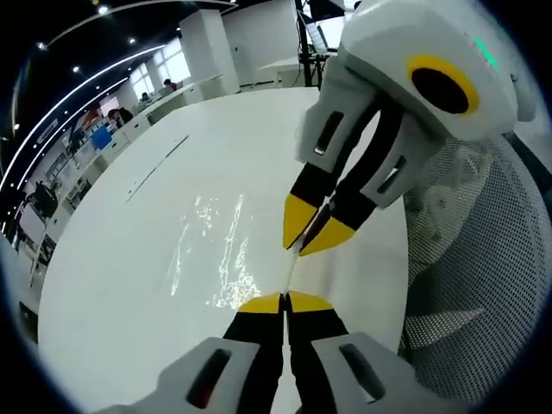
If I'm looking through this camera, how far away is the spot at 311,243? 5.4in
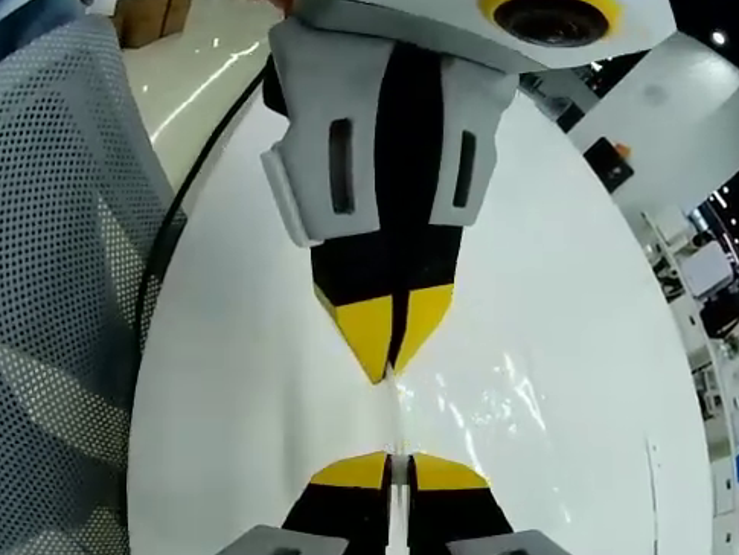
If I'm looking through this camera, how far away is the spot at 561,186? 25.5in
